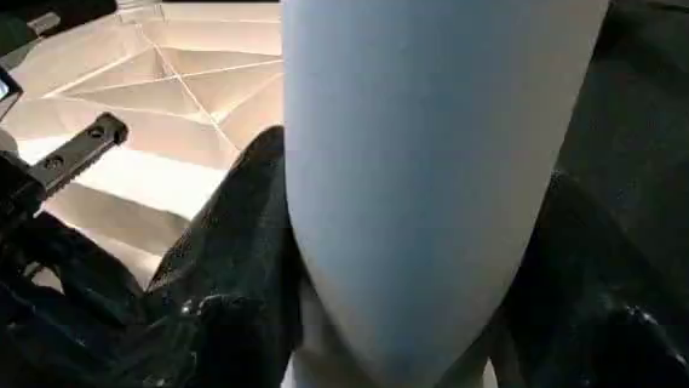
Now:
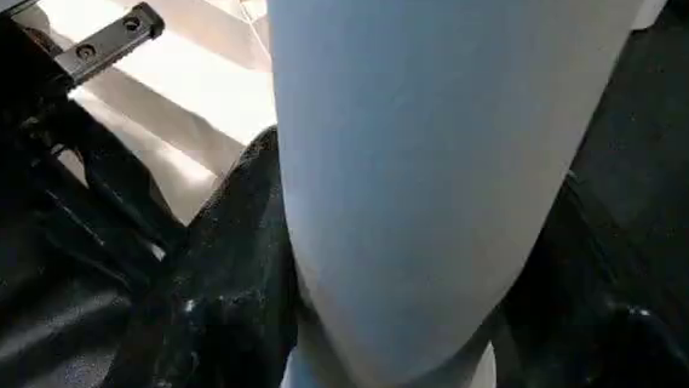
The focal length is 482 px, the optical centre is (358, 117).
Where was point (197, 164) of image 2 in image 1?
hidden
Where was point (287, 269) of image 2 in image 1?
on the gripper
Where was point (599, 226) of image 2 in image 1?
on the gripper
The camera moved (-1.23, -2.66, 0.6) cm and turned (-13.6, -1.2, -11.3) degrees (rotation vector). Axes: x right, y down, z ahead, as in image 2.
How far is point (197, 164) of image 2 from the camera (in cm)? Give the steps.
Same point in image 1: hidden, so can't triangulate
Depth by eye ~ 25.7 cm
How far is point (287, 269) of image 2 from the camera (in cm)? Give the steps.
Same point in image 1: it moves with the camera, so can't triangulate
Depth by eye ~ 7.0 cm
